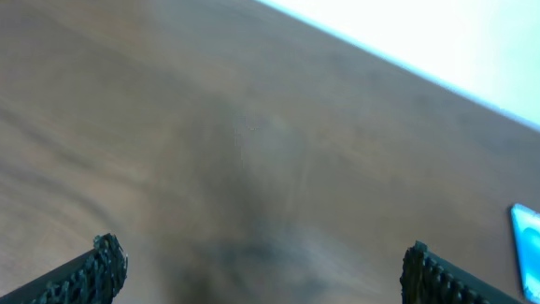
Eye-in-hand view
Report the depth value at pixel (283, 272). No need to be exact. 33 cm
Give me the depth of pixel (354, 52). No need to be exact. 66 cm
What distance is pixel (390, 119) from the camera at? No need to be exact. 55 cm
What's the distance to pixel (176, 160) from the camera position? No need to be exact. 38 cm
Give the depth of pixel (339, 112) relative to the camera. No need to be exact. 52 cm
What distance is pixel (513, 137) from the camera at? No need to be exact. 62 cm
What is the Euclidean distance between pixel (339, 112) and pixel (176, 160)? No need to be exact. 29 cm
